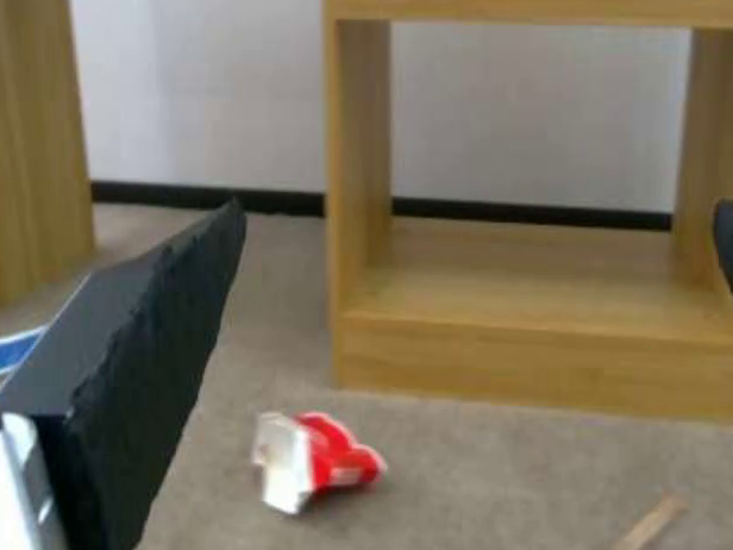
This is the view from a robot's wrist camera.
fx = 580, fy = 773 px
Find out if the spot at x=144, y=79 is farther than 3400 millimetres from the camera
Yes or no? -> no
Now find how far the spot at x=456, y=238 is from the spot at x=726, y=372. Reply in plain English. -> Measured in 3D, the distance from the spot at x=726, y=372 to the spot at x=456, y=238 is 47.1 centimetres.
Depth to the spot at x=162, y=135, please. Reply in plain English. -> From the viewpoint of this photo, the spot at x=162, y=135 is 152.4 centimetres away.
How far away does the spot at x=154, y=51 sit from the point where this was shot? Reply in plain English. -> The depth of the spot at x=154, y=51 is 147.8 centimetres.
